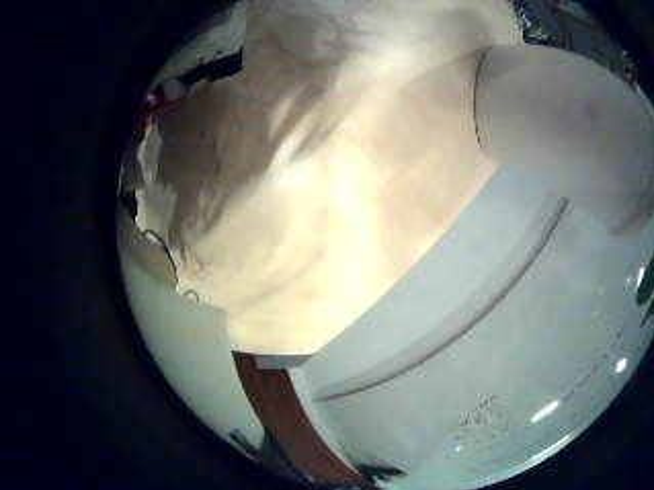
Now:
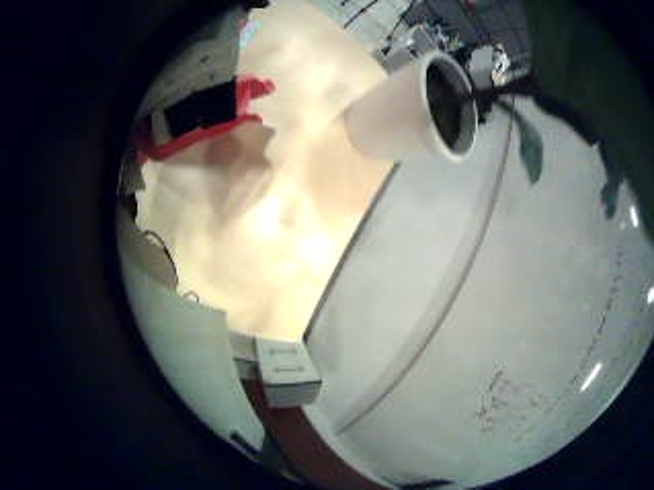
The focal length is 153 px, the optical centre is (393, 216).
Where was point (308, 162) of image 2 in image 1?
[395, 132]
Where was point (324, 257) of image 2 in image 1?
[373, 288]
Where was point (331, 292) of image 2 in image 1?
hidden
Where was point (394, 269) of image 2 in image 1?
[422, 265]
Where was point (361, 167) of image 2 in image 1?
[471, 162]
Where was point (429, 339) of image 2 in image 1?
[441, 348]
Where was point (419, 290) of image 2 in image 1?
[445, 297]
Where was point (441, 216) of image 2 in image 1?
[492, 222]
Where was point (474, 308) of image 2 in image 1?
[497, 333]
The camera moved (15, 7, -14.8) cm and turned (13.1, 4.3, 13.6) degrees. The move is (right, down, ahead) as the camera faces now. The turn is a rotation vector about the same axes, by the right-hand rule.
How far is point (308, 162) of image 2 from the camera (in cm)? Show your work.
Same point in image 1: (395, 132)
Lens distortion: too large to triangulate
Depth by eye ≈ 27.2 cm
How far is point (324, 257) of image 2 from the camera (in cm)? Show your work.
Same point in image 1: (373, 288)
Lens distortion: small
Without the rotation = (373, 288) rotated by (-13.1, -4.3, -13.6) degrees = (382, 342)
Disparity in y = 342 - 257 = 85 px
Pixels from centre = 342 - 216 = 126 px
Depth = (focal length · move down - pixels from centre · move ahead) / disparity = (153 · 7 - 126 · (-14.8)) / 85 = (1071 - (-1864.8)) / 85 = 2935.8 / 85 = 34.5 cm
